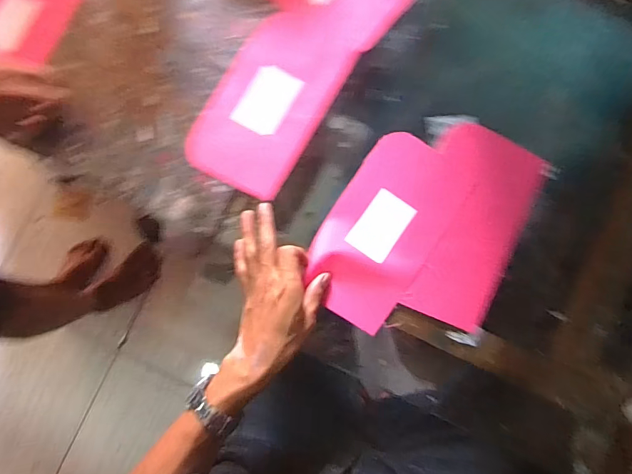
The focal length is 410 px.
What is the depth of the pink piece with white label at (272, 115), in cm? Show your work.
Edges: (329, 7), (223, 183)
Real span ≈ 25.8 cm
Span in pixels = √((329 - 223)² + (183 - 7)²) = 205 px
Depth = focal length × real span / span in pixels = 410 × 25.8 / 205 = 51.6 cm
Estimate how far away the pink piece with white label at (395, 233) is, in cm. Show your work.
Edges: (434, 148), (330, 310)
Real span ≈ 23.0 cm
Span in pixels = √((434 - 330)² + (310 - 148)²) = 193 px
Depth = focal length × real span / span in pixels = 410 × 23.0 / 193 = 48.9 cm
